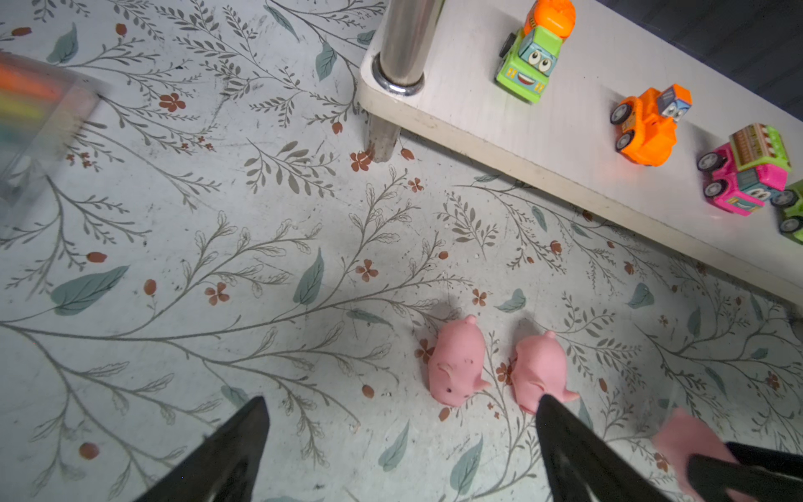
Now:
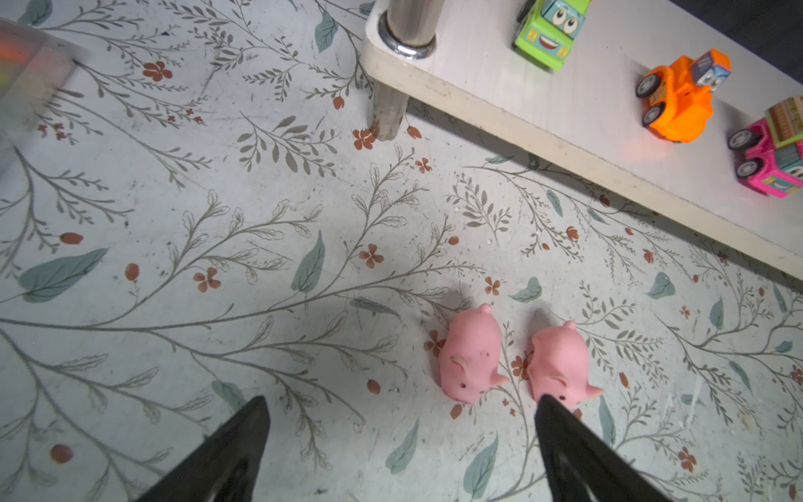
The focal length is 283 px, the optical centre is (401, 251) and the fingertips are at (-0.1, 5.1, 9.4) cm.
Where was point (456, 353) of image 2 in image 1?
[442, 360]
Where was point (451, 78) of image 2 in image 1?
[437, 113]
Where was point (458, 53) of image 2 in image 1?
[444, 89]
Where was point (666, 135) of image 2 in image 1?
[637, 159]
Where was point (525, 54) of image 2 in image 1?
[506, 88]
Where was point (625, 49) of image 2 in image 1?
[601, 78]
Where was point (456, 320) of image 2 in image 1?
[444, 330]
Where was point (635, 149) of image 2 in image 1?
[608, 173]
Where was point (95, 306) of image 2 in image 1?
[117, 318]
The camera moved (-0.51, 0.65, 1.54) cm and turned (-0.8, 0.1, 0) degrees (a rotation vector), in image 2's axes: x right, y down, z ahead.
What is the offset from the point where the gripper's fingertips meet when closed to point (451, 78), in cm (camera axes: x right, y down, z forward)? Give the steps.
Same point in image 1: (437, 113)
Lens distortion: small
Without the rotation = (437, 113) rotated by (0.8, -0.1, 0) degrees = (437, 108)
Shift in y = 108 - 78 = 30 px
Pixels from centre = 108 - 251 = -143 px
Depth = (focal length × move down - pixels from centre × move ahead) / shift = (283 × 0.65 - (-143) × 1.54) / 30 = (183.95 - (-220.22)) / 30 = 404.17 / 30 = 13.5 cm
Right of the camera ≈ 2.4 cm
Down from the camera ≈ -7.7 cm
From the fingertips = (right, down, depth) - fingertips = (2.4, -7.7, 13.5) - (-0.1, 5.1, 9.4) = (2.5, -12.8, 4.1) cm
Is that point where the fingertips would close? no
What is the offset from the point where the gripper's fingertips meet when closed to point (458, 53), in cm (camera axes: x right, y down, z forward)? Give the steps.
Same point in image 1: (444, 89)
Lens distortion: small
Without the rotation = (444, 89) rotated by (0.8, -0.1, 0) degrees = (444, 84)
Shift in y = 84 - 53 = 31 px
Pixels from centre = 84 - 251 = -167 px
Depth = (focal length × move down - pixels from centre × move ahead) / shift = (283 × 0.65 - (-167) × 1.54) / 31 = (183.95 - (-257.18)) / 31 = 441.13 / 31 = 14.2 cm
Right of the camera ≈ 2.8 cm
Down from the camera ≈ -9.3 cm
From the fingertips = (right, down, depth) - fingertips = (2.8, -9.3, 14.2) - (-0.1, 5.1, 9.4) = (2.9, -14.4, 4.8) cm
Is that point where the fingertips would close? no
